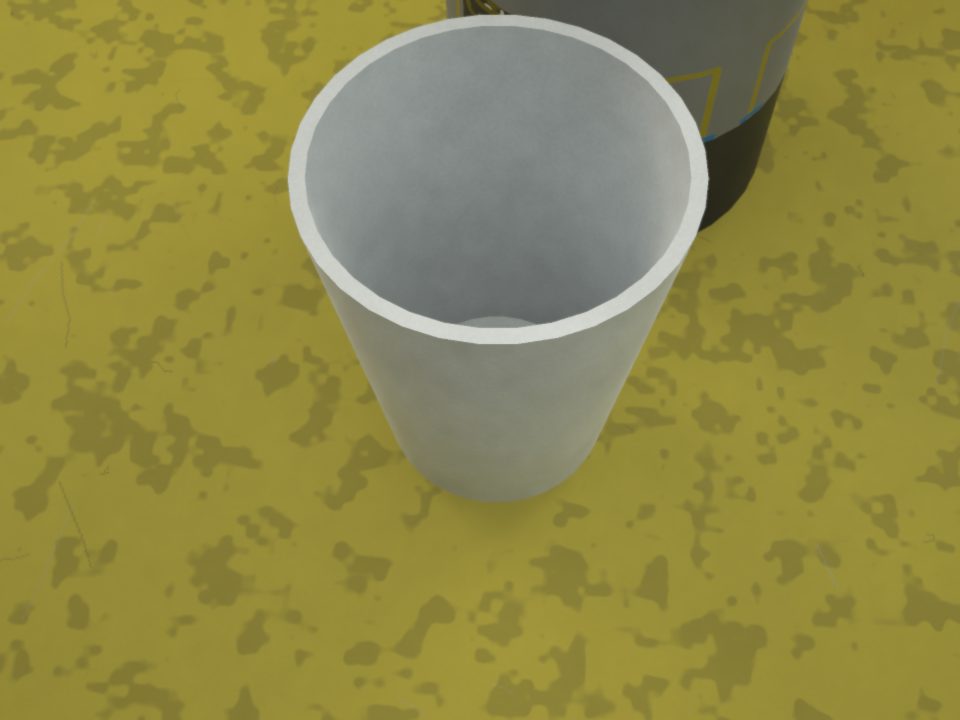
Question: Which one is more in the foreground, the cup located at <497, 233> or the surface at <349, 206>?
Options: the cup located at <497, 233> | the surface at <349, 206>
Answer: the surface at <349, 206>

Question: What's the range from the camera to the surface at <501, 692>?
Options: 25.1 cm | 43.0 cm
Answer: 25.1 cm

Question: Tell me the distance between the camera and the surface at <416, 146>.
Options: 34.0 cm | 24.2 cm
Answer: 24.2 cm

